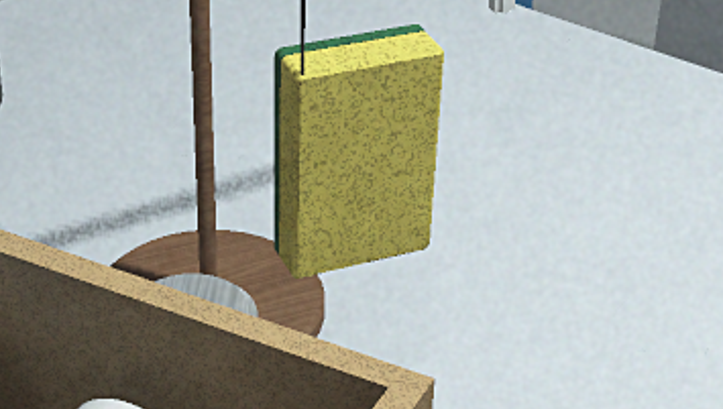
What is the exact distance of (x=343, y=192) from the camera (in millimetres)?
687

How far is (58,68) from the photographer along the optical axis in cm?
105.9

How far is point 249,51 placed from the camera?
3.559 ft

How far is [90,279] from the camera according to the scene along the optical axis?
1.945 ft

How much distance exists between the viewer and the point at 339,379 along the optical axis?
557mm

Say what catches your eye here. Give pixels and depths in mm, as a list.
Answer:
- sponge (355, 149): 677 mm

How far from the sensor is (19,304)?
61.6 centimetres
